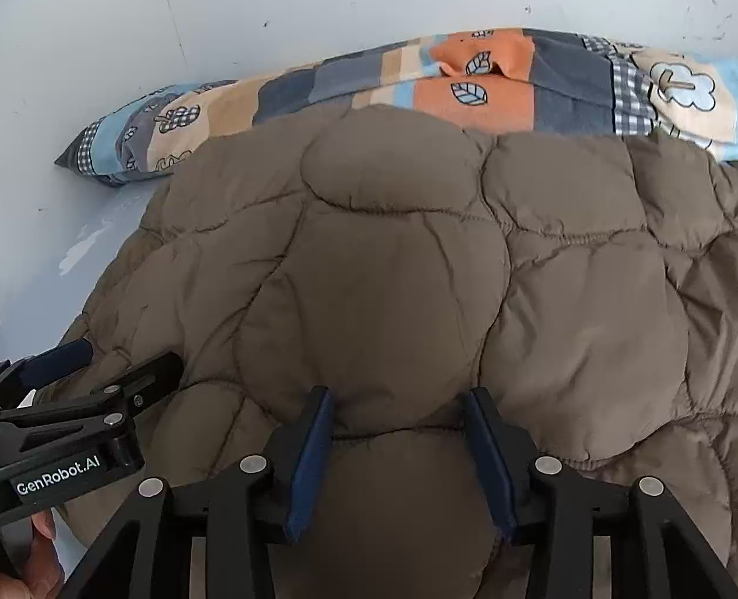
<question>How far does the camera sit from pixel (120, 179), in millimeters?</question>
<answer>704 millimeters</answer>
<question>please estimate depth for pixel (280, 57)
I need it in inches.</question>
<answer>33.7 inches</answer>
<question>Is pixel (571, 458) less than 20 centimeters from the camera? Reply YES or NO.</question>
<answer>YES</answer>
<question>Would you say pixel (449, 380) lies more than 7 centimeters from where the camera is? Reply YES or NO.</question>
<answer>YES</answer>
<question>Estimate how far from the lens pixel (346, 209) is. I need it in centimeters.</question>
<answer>15.6 centimeters</answer>
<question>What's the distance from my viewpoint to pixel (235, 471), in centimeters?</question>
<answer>7.1 centimeters</answer>
